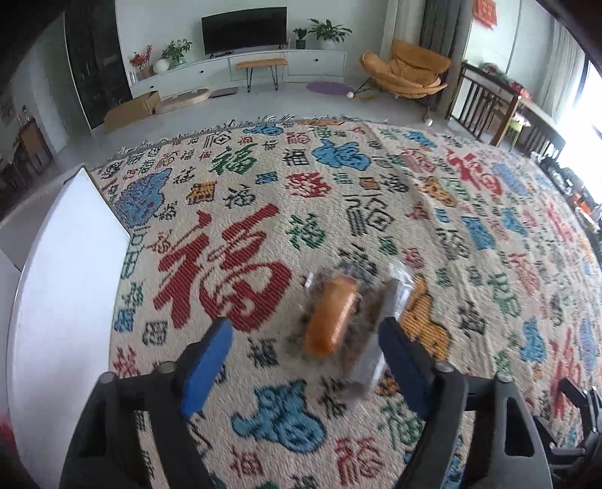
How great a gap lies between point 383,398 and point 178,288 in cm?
17.8

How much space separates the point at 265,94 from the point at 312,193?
207.7 centimetres

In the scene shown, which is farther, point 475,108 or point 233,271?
point 475,108

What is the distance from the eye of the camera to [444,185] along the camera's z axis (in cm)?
25.6

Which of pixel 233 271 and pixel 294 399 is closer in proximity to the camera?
pixel 294 399

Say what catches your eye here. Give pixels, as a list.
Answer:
- flat white board (64, 301)

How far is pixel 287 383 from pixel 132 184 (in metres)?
0.312

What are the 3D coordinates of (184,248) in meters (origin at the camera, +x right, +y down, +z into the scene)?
(-0.110, -0.010, 0.191)

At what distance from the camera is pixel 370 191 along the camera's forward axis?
0.782 ft

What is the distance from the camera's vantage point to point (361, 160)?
27.1 centimetres

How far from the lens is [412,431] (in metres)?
0.117

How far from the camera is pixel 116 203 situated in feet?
0.733

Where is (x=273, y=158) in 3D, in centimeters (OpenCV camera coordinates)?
(-3.8, -12.2, 26.4)

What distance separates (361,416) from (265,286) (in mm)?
118

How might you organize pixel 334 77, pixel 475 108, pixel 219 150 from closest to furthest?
pixel 219 150 < pixel 475 108 < pixel 334 77

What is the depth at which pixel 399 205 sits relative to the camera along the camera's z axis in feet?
0.749

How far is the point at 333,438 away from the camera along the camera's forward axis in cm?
11.8

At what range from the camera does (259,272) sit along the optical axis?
0.181 metres
